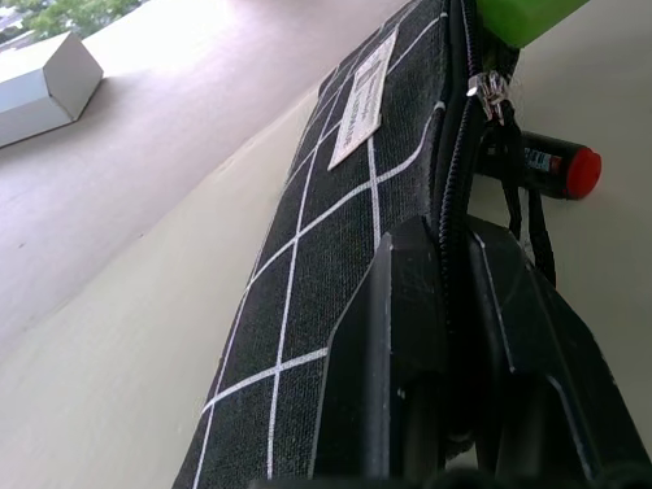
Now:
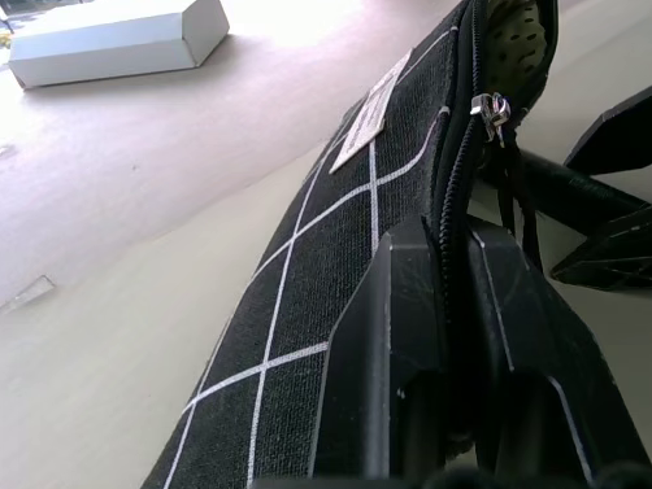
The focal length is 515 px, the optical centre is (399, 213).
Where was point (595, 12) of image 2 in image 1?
out of view
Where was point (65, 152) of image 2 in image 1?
out of view
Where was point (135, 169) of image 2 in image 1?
[23, 246]
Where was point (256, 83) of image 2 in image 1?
[137, 125]
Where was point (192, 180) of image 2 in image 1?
[82, 245]
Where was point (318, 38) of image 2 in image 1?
[195, 62]
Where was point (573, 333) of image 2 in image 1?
on the gripper
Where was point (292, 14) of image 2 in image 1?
[168, 43]
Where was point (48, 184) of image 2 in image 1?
out of view
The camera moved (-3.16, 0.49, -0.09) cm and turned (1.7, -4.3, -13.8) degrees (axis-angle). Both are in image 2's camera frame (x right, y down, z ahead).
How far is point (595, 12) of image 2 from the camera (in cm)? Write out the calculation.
In image 1: out of view, so can't triangulate
Depth ≈ 35.3 cm
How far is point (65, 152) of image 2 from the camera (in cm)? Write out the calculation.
In image 1: out of view, so can't triangulate
Depth ≈ 31.3 cm
